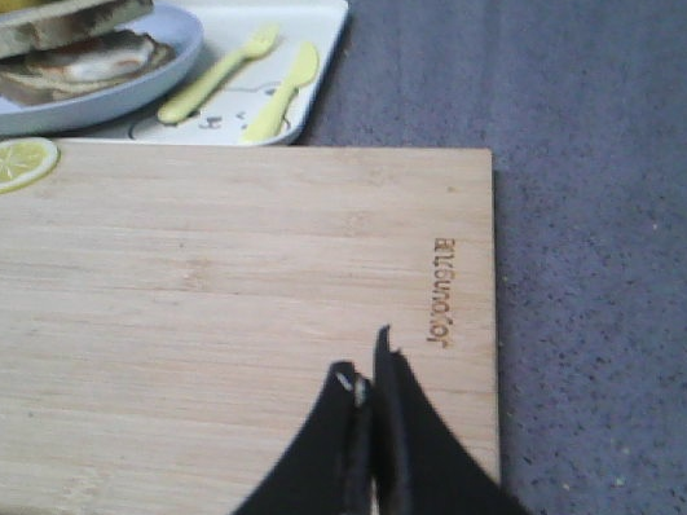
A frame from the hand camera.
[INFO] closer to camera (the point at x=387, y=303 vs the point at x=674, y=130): The point at x=387, y=303
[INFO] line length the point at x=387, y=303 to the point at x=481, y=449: 8 centimetres
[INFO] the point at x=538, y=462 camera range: 24 centimetres
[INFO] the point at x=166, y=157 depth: 40 centimetres
